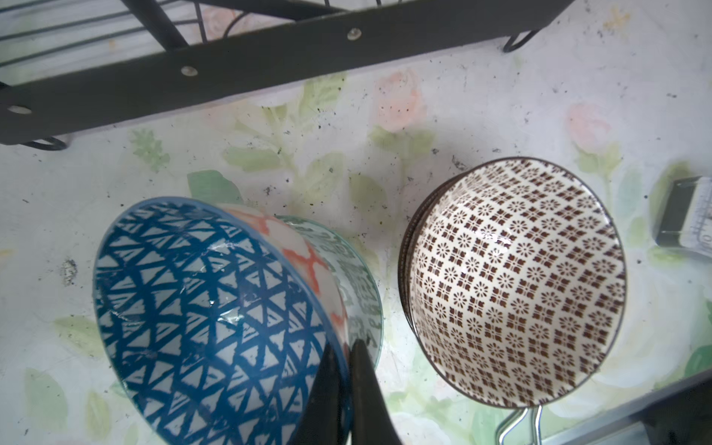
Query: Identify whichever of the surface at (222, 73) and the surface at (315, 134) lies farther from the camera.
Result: The surface at (315, 134).
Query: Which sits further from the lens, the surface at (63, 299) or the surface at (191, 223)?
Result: The surface at (63, 299).
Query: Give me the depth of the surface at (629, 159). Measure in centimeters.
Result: 22.0 centimetres.
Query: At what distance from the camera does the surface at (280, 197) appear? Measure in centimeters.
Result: 19.7 centimetres.
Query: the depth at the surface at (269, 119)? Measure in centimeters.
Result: 19.6 centimetres.
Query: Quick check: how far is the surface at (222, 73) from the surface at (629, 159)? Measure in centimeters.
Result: 32.1 centimetres.
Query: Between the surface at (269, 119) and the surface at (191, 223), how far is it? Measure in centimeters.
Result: 11.5 centimetres.
